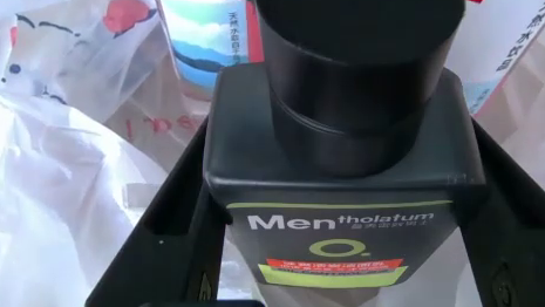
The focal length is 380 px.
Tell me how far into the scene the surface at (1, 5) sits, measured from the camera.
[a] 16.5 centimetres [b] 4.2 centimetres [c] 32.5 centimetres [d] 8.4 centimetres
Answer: a
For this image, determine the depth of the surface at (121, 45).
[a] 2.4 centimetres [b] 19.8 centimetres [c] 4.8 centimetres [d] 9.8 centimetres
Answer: b
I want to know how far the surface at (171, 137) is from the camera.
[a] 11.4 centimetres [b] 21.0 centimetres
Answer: b
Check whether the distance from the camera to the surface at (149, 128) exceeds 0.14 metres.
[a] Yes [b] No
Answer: a
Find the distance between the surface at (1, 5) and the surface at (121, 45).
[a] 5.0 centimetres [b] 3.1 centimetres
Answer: a
